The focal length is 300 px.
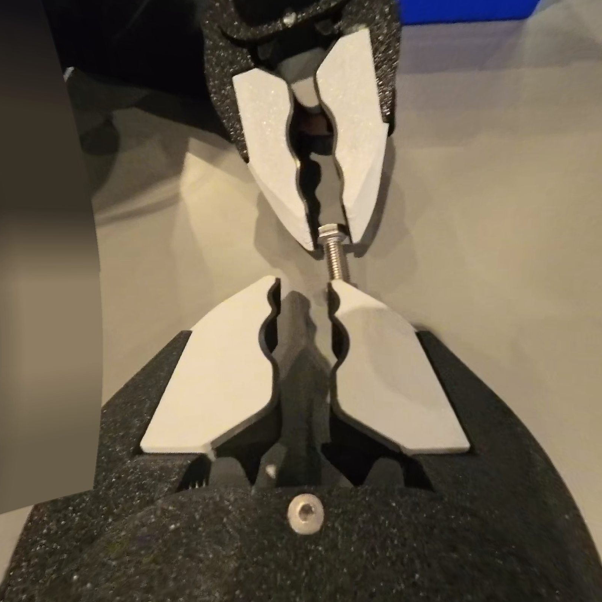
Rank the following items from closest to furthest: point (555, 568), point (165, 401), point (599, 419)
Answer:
point (555, 568), point (165, 401), point (599, 419)

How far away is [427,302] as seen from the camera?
0.553 feet

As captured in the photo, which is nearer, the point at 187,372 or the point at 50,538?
the point at 50,538

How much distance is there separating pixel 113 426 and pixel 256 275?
12.5cm

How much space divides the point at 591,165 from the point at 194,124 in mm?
295

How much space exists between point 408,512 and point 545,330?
6.20 inches

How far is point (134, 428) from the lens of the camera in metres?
0.066

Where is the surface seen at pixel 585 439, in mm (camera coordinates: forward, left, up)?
(134, -128, -63)

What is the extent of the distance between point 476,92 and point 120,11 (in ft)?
0.931

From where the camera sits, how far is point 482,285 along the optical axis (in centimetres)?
17.1

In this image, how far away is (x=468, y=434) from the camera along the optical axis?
0.063 meters

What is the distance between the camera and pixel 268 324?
0.321 ft

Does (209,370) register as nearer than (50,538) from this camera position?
No

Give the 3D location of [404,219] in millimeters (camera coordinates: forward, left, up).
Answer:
(196, -67, 52)

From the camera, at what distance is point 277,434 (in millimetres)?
75

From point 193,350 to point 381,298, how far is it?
0.115m

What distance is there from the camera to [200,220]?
205 mm

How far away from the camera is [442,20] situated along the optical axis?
299 mm

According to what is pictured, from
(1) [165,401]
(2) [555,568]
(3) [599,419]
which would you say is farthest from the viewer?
(3) [599,419]

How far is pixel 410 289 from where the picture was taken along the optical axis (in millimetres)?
173

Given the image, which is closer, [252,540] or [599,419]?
[252,540]

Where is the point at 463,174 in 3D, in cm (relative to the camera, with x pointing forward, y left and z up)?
(21.1, -11.3, 8.7)

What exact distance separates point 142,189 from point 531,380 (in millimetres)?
266
